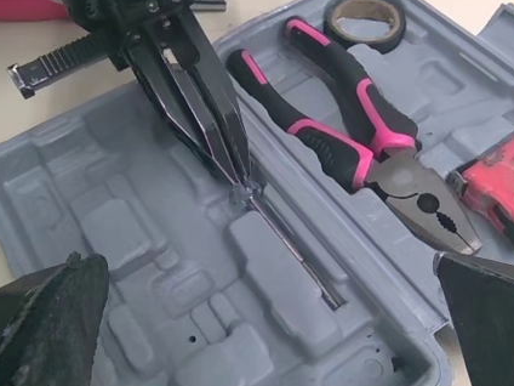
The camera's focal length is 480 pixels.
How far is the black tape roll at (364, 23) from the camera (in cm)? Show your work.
Real span ≈ 4.2 cm
Opposite edges: (326, 18), (404, 29)
Apparent span = √((404 − 326)² + (29 − 18)²) = 79 px
Distance = focal length × real span / apparent span = 480 × 4.2 / 79 = 25.5 cm
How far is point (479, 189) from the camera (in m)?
0.200
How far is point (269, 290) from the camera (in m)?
0.187
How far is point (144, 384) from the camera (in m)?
0.176
